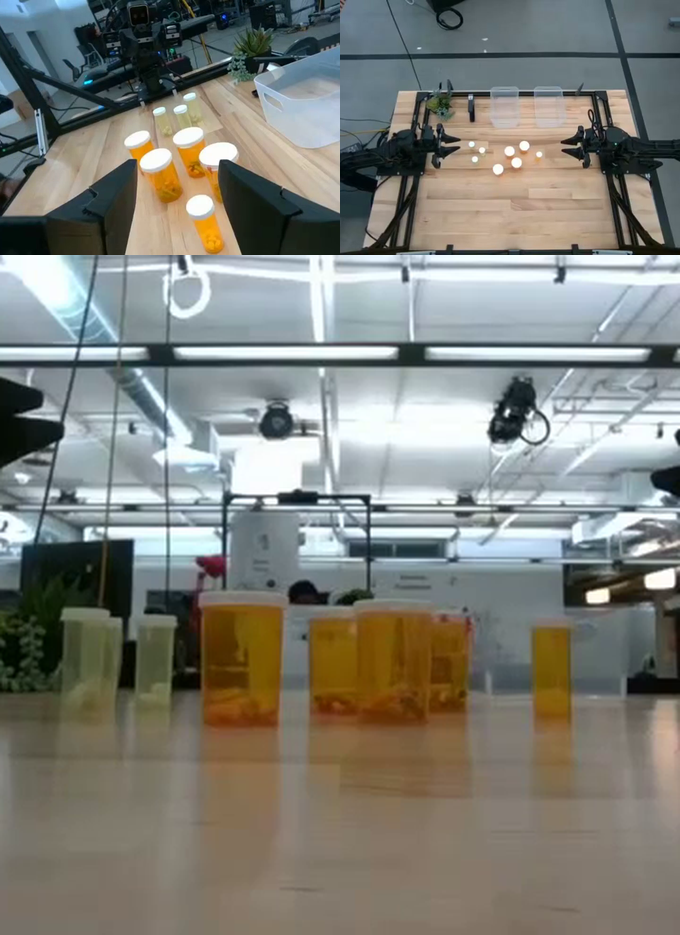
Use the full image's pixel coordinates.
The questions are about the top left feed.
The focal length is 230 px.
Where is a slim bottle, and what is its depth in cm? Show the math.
Location: (203, 220)
Endpoints: (196, 228), (216, 219)
Span in pixels = sqrt((216 - 196)^2 + (228 - 219)^2) = 22 px
Real span: about 2.2 cm
Distance = focal length * real span / span in pixels = 230 * 2.2 / 22 = 23.0 cm
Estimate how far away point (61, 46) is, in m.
4.227
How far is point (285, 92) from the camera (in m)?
0.431
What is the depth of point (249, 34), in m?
0.589
